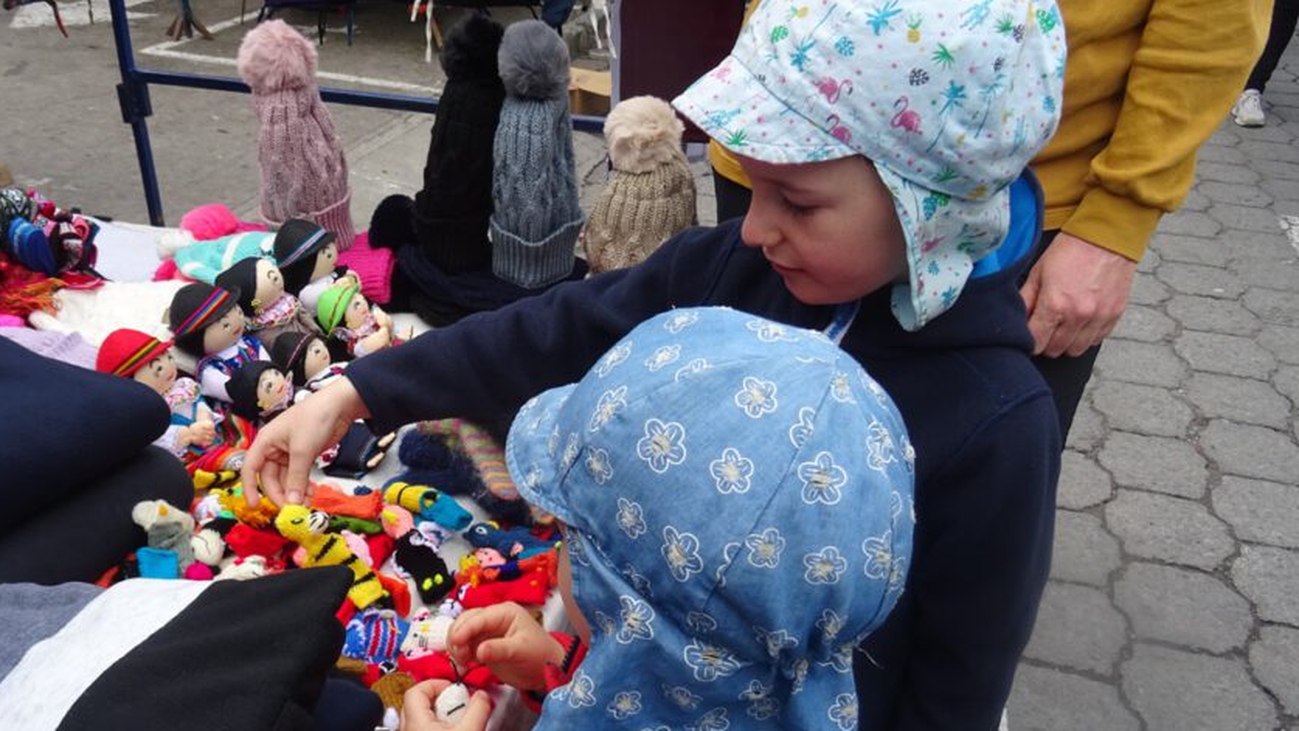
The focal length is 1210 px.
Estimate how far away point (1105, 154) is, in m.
0.77
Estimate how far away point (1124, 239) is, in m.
0.78
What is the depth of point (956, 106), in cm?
58.9
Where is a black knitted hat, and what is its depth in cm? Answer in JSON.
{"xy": [461, 149], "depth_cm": 125.7}
